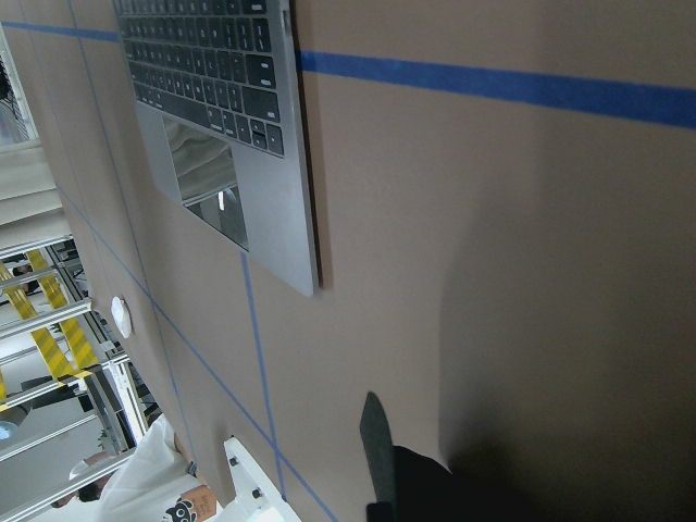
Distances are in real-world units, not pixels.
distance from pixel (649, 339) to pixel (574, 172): 0.059 meters
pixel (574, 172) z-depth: 0.163 meters
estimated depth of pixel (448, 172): 0.207 meters
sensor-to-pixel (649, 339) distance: 0.161 meters
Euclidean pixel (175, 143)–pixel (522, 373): 0.368 meters
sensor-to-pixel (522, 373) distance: 0.211 meters
